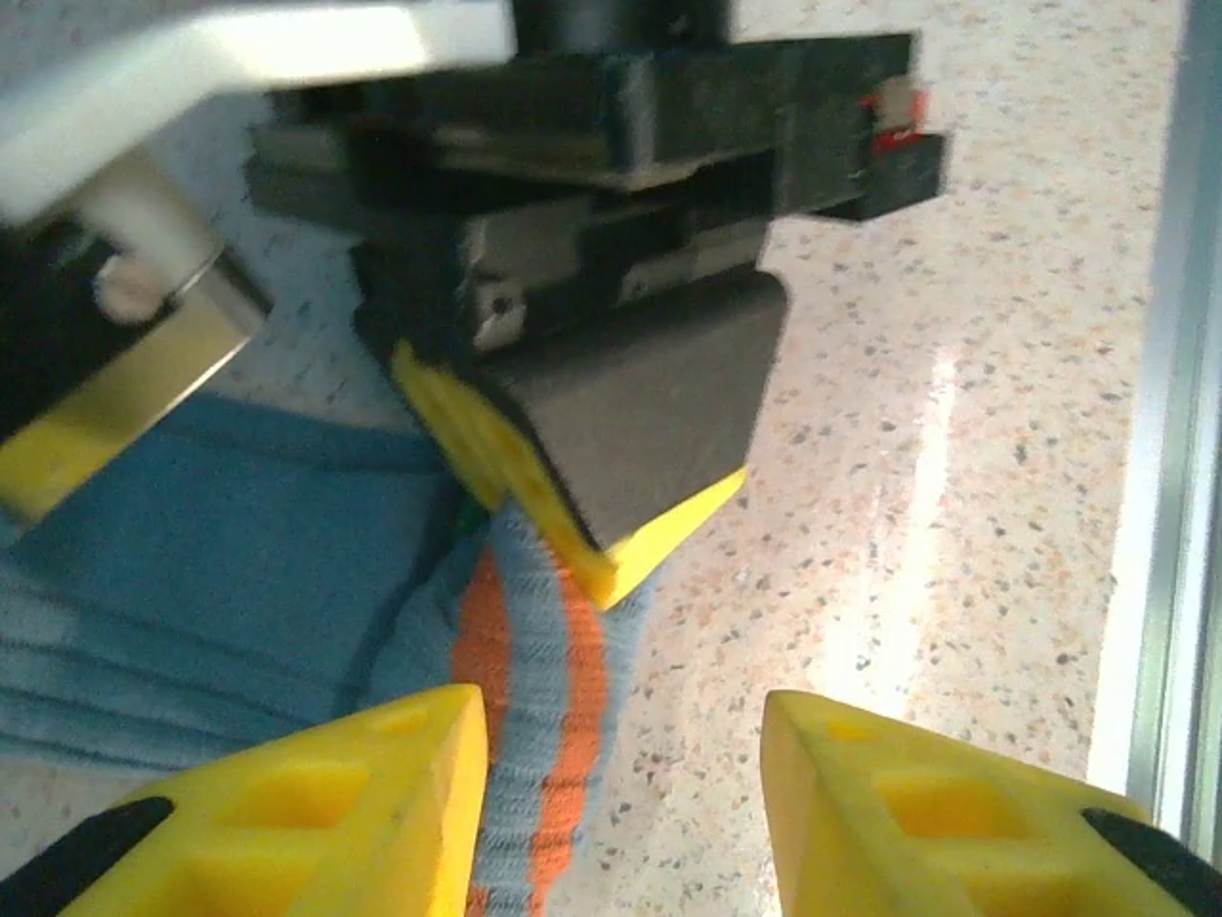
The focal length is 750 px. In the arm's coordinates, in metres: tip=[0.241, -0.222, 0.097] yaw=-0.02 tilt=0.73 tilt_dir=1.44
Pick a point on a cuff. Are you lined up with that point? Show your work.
Cuff: at (535, 669)
Spot straight below the gripper: (598, 703)
Offset right in the image ~ -0.012 m
Offset up in the image ~ 0.006 m
Image right, in the arm's axes = (cos(yaw), sin(yaw)) = (cos(-0.02), sin(-0.02)) = (1.000, -0.020)
Image up, in the arm's axes = (-sin(yaw), cos(yaw)) = (0.020, 1.000)
Move = offset right * image right + offset up * image up = -0.012 * (1.000, -0.020) + 0.006 * (0.020, 1.000) = (-0.012, 0.006) m
Target = tip + move = (0.241, -0.222) + (-0.012, 0.006) = (0.229, -0.216) m
Length of the move = sqrt((-0.012)**2 + 0.006**2) = 0.013 m
Lined up (within 0.02 m)? 0.013 < 0.02, so yes
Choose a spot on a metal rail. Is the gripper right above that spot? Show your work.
Metal rail: at (1175, 478)
Spot straight below the gripper: (598, 703)
Offset right in the image ~ 0.160 m
Offset up in the image ~ 0.055 m
Image right, in the arm's axes = (cos(yaw), sin(yaw)) = (cos(-0.02), sin(-0.02)) = (1.000, -0.020)
Image up, in the arm's axes = (-sin(yaw), cos(yaw)) = (0.020, 1.000)
Move = offset right * image right + offset up * image up = 0.160 * (1.000, -0.020) + 0.055 * (0.020, 1.000) = (0.161, 0.052) m
Target = tip + move = (0.241, -0.222) + (0.161, 0.052) = (0.402, -0.170) m
Length of the move = sqrt(0.161**2 + 0.052**2) = 0.169 m
Lined up (within 0.02 m)? 0.169 >= 0.02, so no
